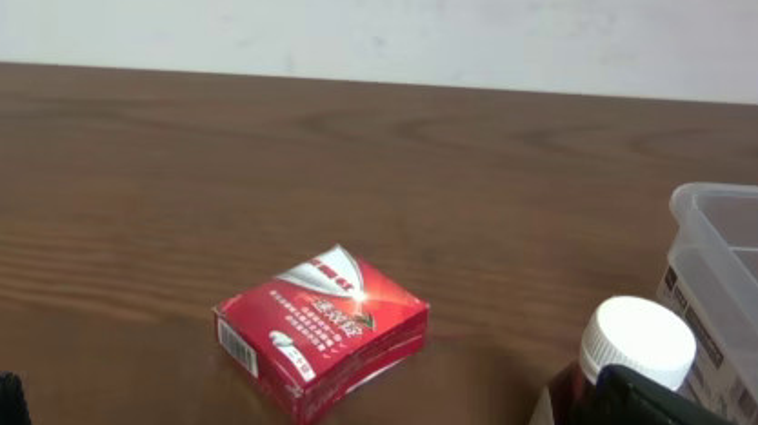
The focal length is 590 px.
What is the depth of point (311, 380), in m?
0.259
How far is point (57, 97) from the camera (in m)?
0.581
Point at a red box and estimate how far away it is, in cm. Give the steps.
Pixel: (329, 324)
Endpoints: (251, 375), (388, 279)
Apparent size = √((388 − 251)² + (375 − 279)²) = 167 px
Physical size ≈ 8.5 cm
Depth = focal length × physical size ÷ apparent size = 590 × 8.5 ÷ 167 = 30.0 cm
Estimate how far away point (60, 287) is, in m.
0.353
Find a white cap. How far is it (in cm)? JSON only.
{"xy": [640, 336], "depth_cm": 18.2}
